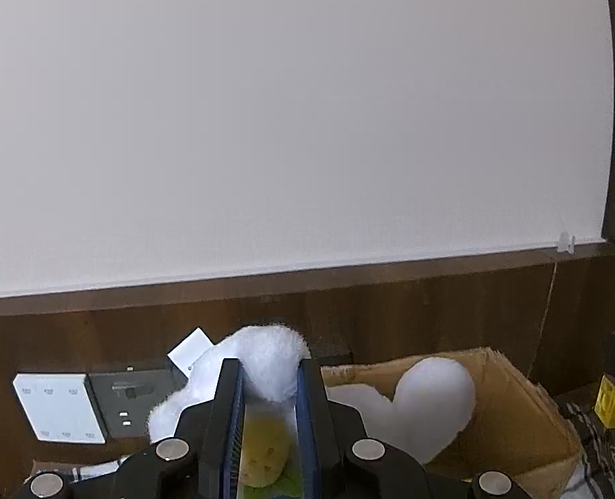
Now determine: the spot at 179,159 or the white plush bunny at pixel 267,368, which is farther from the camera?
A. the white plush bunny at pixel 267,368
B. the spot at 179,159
B
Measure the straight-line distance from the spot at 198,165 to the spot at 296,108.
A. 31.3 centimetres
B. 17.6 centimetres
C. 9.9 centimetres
C
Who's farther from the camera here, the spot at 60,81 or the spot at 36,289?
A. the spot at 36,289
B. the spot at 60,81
A
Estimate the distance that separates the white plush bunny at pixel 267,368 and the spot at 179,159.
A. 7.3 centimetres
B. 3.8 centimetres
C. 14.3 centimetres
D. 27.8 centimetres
D
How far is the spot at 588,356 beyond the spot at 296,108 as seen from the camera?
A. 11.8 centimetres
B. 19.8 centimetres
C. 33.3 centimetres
A
